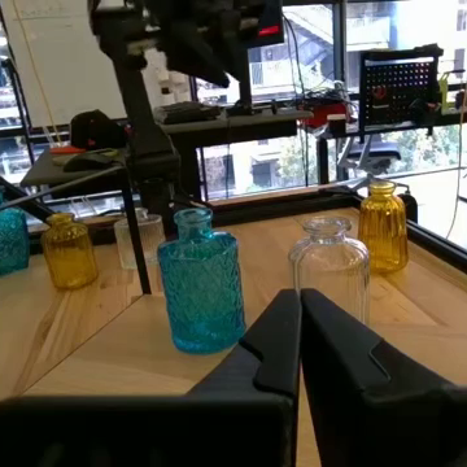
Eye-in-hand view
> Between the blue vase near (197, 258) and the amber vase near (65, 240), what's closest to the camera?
blue vase
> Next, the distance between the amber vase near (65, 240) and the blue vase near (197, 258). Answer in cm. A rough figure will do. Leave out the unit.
32
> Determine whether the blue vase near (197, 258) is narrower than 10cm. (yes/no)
Yes.
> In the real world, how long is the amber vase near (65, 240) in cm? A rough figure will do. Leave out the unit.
10
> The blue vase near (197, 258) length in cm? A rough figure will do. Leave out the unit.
11
